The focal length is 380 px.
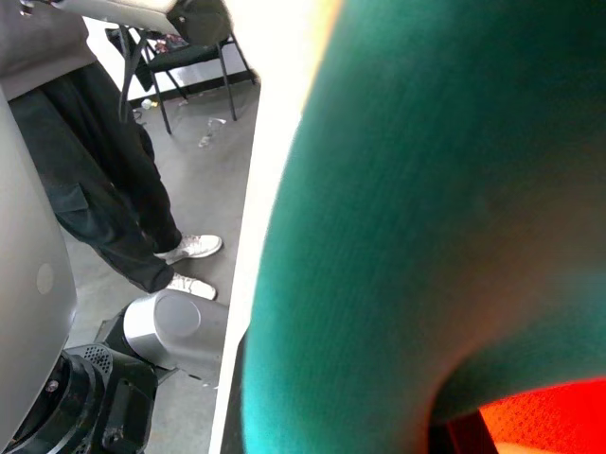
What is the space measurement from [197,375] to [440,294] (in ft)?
1.376

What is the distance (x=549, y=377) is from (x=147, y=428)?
0.332 meters

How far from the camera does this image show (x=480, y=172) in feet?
0.174

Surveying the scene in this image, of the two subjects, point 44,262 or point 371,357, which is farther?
point 44,262

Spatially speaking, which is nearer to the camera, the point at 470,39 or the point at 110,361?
the point at 470,39

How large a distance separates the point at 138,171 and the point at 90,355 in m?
0.787

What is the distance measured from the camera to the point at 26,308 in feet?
0.645

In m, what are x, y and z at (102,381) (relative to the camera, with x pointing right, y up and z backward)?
(-0.157, -0.125, -0.297)

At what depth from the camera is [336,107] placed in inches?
2.12

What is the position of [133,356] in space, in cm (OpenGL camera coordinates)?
(-16.3, -12.9, -36.9)

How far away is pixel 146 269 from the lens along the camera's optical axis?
3.588ft

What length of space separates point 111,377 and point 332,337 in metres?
0.314

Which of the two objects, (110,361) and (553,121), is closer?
(553,121)

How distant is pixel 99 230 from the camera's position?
0.931 meters

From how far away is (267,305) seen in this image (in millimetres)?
56

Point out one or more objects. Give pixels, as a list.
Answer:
- black chair (179, 52)

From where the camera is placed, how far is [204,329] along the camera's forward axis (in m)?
0.416

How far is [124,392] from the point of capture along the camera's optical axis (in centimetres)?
30.7
